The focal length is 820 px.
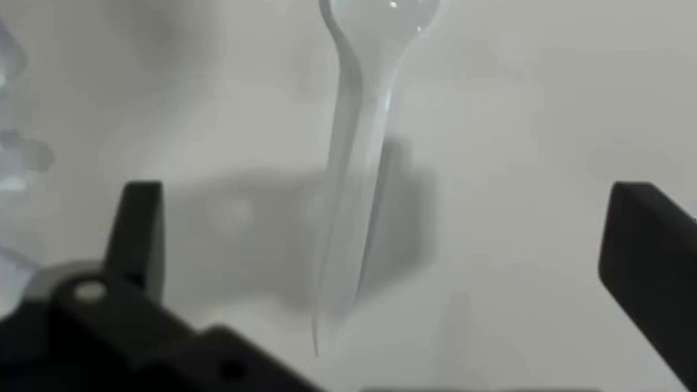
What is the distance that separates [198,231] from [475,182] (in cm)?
8.1

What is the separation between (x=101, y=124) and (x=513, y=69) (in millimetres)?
115

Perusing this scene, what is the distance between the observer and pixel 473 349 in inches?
10.35

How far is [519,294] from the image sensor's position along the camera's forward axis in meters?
0.260

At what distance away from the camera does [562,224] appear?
254mm

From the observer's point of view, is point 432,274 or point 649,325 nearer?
point 649,325

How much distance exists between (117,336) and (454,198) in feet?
0.505

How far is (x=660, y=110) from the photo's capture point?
24.8cm

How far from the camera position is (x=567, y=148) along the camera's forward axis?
24.6cm

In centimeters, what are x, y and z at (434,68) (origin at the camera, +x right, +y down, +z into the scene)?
(2.3, -3.5, 22.9)

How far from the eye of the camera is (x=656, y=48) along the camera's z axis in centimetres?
24.1

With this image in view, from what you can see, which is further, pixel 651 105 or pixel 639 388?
pixel 639 388

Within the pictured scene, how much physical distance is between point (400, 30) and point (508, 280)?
0.277 ft

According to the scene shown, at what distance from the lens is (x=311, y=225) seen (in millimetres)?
238

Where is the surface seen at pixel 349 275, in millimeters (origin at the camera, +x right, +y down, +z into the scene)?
(0, 23, 245)

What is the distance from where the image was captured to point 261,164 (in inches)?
8.97

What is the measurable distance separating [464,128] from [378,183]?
0.095 ft

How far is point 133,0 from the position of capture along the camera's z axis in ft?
0.674

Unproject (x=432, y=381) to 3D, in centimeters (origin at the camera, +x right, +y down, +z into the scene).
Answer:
(2.5, 5.7, 26.4)

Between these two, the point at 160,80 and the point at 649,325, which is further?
the point at 160,80

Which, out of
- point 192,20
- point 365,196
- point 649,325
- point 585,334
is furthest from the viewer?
point 585,334

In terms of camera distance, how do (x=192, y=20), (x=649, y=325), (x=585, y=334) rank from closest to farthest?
(x=649, y=325) < (x=192, y=20) < (x=585, y=334)

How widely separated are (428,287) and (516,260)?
0.027 metres
